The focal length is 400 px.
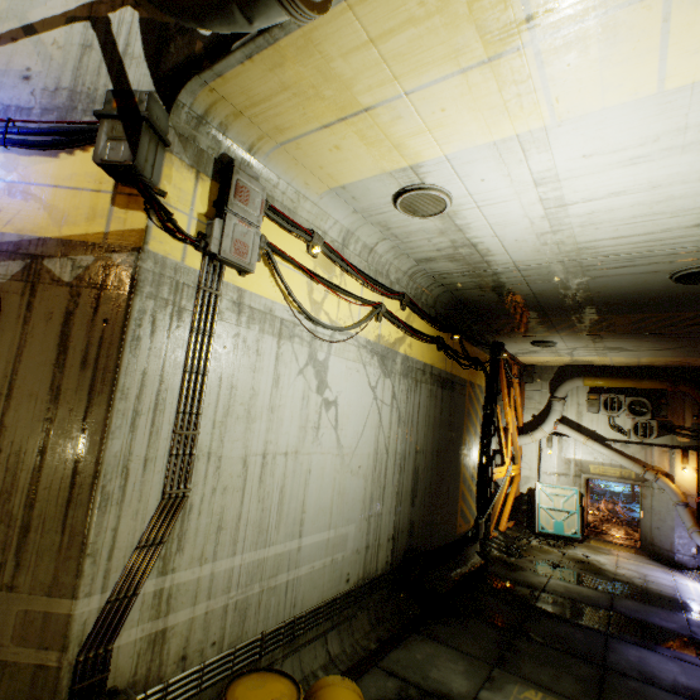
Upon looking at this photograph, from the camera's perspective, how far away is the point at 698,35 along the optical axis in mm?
3209

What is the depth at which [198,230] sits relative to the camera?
459 cm

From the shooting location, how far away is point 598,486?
34880 millimetres

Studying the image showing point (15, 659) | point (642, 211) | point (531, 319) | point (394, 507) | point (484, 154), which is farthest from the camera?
point (531, 319)

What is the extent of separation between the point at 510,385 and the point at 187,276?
1492cm

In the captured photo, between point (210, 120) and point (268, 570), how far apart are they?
18.6ft

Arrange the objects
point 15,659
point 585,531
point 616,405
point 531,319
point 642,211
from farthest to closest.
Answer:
point 585,531, point 616,405, point 531,319, point 642,211, point 15,659

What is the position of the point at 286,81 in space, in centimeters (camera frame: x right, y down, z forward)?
(-63, -268, 409)

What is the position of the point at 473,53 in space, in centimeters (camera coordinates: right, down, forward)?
(108, -257, 357)

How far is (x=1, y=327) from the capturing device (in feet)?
12.9

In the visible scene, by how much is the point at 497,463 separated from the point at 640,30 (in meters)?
17.9

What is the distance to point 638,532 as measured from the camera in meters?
16.9

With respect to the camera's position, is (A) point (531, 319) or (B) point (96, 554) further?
(A) point (531, 319)

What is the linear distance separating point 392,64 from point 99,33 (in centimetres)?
330

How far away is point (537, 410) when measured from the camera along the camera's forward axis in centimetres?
1815

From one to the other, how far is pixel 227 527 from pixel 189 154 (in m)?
4.36

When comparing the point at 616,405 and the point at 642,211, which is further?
the point at 616,405

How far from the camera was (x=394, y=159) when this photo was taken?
5107 mm

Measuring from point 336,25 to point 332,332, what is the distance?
13.1ft

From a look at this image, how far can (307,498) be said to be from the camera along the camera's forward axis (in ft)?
20.0

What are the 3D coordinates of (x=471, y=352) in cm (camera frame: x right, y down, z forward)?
(369, 9, 1231)

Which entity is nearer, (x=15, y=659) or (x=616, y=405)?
(x=15, y=659)

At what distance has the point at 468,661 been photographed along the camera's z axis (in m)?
6.84
